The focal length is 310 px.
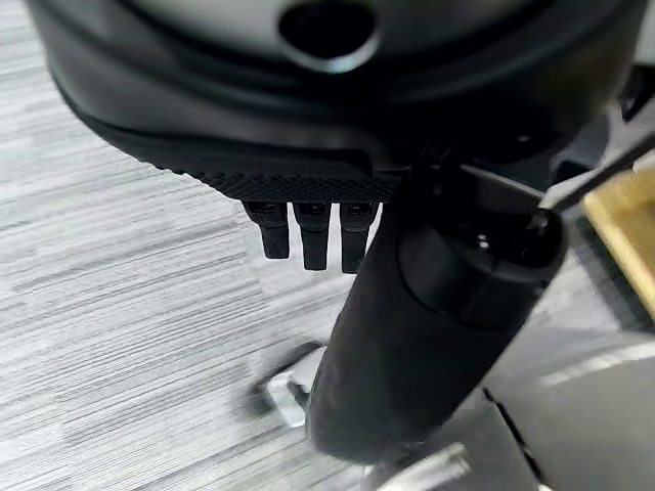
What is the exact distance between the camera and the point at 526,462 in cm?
16.2

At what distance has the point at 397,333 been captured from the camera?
0.068 m

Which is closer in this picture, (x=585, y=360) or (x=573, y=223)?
(x=585, y=360)

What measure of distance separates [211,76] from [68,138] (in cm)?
83.1

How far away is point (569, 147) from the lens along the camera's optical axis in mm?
58

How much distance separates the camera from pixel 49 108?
0.653 m

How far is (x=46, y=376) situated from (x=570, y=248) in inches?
41.21

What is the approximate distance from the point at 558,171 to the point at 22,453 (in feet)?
2.511

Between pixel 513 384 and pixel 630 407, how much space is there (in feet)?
0.174

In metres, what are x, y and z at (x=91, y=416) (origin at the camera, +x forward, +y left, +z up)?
(0.506, 0.409, -0.261)

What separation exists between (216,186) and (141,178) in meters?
0.679

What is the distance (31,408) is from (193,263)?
339 millimetres

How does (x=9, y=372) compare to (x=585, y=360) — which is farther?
(x=9, y=372)

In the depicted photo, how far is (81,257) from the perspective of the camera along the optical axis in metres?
0.573

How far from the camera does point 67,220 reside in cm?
58.9

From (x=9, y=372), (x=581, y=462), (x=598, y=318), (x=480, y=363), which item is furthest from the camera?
(x=598, y=318)

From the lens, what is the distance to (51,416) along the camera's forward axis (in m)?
0.499

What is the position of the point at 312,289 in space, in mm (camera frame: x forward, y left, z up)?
(602, 57, -63)

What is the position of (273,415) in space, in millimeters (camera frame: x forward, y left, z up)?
(534, 117, -272)

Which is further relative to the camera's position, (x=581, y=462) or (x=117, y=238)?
(x=117, y=238)

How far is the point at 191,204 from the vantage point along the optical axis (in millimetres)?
625

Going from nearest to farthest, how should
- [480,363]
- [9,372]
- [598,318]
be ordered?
[480,363]
[9,372]
[598,318]

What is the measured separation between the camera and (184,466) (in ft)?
1.644
